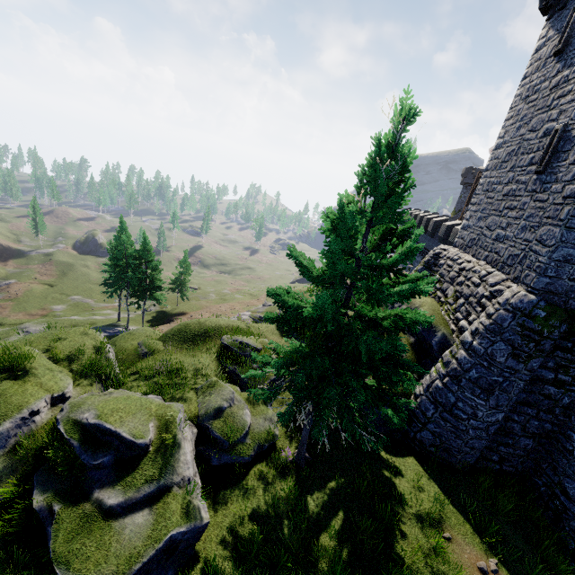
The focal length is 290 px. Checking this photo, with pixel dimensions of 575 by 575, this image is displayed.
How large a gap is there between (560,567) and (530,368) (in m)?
6.59

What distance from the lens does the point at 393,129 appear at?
22.5 feet

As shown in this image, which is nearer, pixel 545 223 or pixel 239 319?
pixel 545 223

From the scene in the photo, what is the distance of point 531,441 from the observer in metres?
12.6

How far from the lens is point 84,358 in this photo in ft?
44.9

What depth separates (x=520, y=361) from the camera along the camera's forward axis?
11.3m

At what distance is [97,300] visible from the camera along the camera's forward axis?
5669 centimetres

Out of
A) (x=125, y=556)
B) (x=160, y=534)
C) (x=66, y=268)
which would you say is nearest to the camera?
(x=125, y=556)

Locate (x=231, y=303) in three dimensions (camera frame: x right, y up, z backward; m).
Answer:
(-10.80, -3.02, -55.31)

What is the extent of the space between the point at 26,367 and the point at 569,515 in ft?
71.1

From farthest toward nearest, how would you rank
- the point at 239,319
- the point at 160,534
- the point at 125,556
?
the point at 239,319, the point at 160,534, the point at 125,556

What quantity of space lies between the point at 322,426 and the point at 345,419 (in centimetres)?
183

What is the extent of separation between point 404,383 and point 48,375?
13.0m

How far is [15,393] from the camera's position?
9.87 meters

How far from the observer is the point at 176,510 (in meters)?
8.20

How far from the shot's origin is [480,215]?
17.5 m

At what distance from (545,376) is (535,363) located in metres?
1.25

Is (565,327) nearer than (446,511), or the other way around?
(446,511)

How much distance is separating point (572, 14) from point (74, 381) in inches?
1100

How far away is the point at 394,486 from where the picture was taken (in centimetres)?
1100

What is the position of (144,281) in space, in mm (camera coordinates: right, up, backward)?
(-18800, 766, -37719)

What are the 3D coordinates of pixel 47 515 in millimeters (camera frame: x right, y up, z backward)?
(-6511, -6170, -7789)

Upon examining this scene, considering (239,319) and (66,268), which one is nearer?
(239,319)
